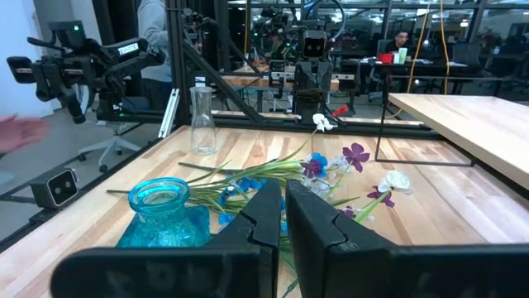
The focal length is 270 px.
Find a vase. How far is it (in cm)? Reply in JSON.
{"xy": [202, 124], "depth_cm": 57.9}
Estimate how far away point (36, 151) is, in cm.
250.6
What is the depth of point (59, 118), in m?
3.485
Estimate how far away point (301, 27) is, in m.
0.568
